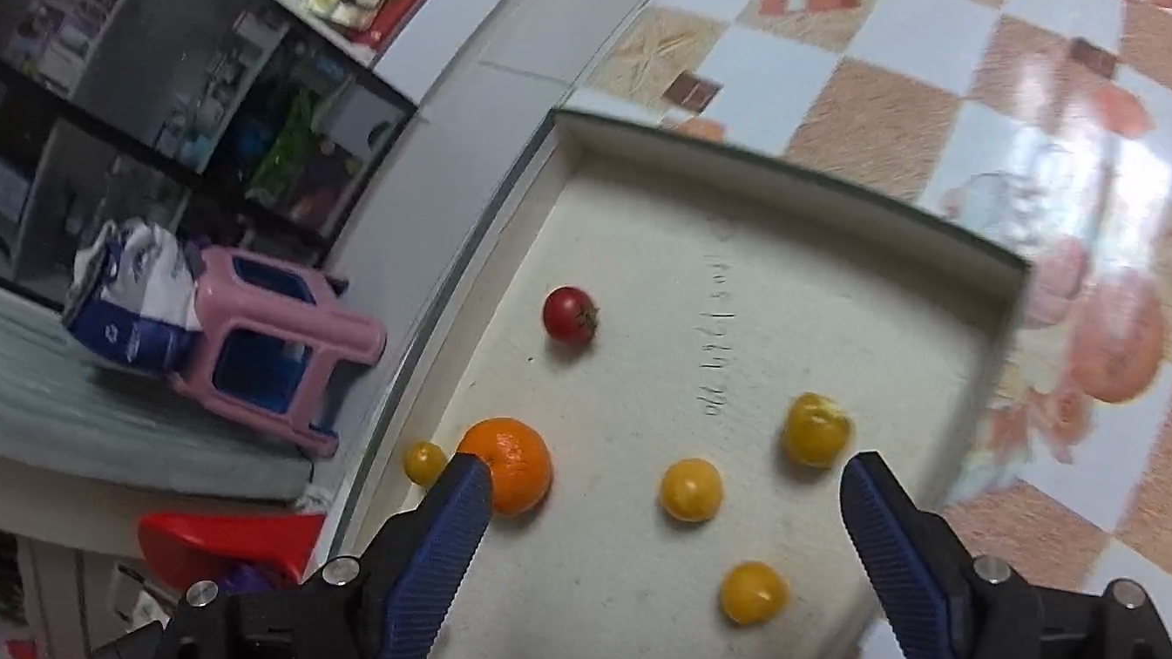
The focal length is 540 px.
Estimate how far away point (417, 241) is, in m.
1.19
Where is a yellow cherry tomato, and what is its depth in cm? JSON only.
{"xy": [816, 427], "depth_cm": 15.9}
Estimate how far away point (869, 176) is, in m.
0.20
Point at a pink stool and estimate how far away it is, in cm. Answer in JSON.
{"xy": [274, 388], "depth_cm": 104.9}
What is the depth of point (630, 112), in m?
0.26
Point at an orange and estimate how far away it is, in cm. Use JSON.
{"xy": [515, 455], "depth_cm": 19.1}
